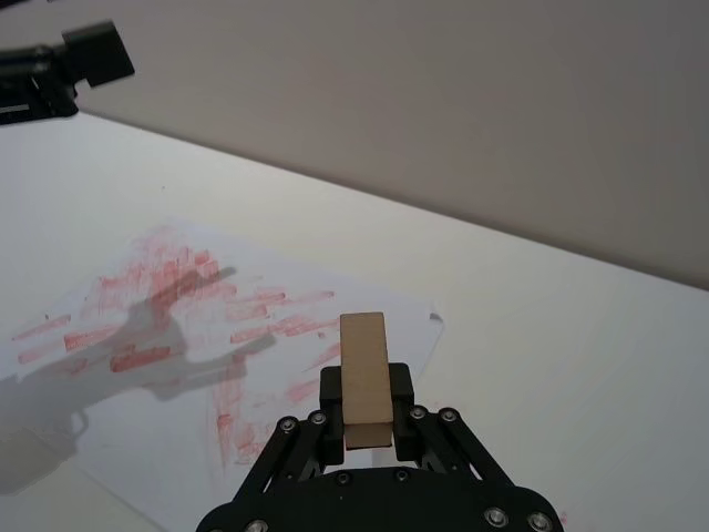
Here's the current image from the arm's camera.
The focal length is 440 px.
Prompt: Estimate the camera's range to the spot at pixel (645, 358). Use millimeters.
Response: It's 283 millimeters away.

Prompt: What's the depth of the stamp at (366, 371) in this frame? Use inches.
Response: 6.4 inches, roughly.

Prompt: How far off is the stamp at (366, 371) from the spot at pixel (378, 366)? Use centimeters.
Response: Roughly 0.5 centimeters.

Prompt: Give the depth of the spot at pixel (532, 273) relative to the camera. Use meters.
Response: Estimated at 0.346 meters.

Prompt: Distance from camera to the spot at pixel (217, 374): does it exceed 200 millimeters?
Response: yes

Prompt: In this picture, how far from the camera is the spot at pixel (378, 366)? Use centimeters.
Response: Roughly 16.3 centimeters from the viewpoint.

